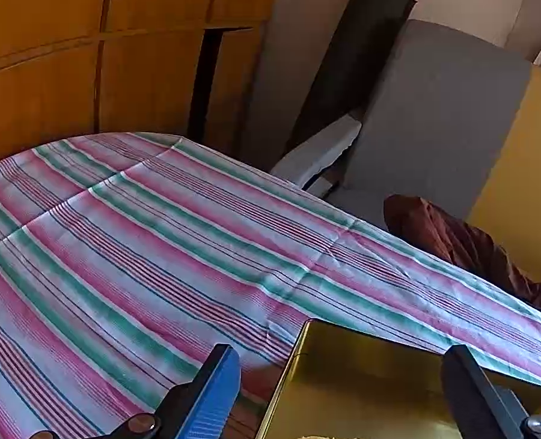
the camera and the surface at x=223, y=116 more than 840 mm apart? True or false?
True
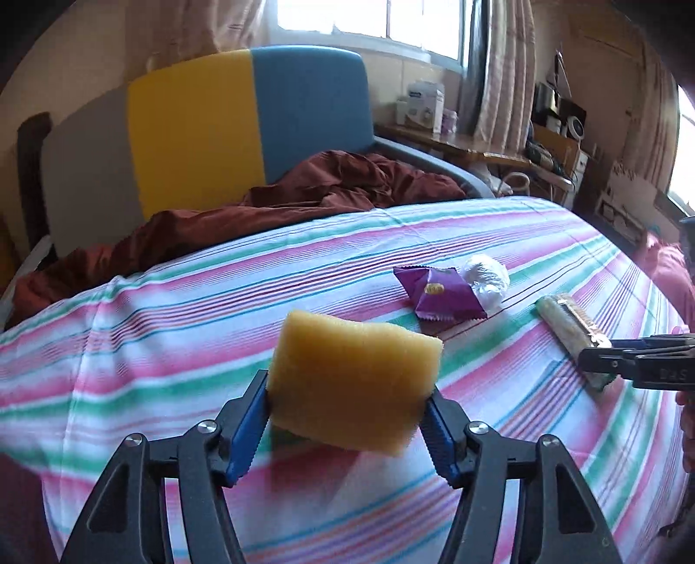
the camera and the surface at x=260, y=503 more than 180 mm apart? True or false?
False
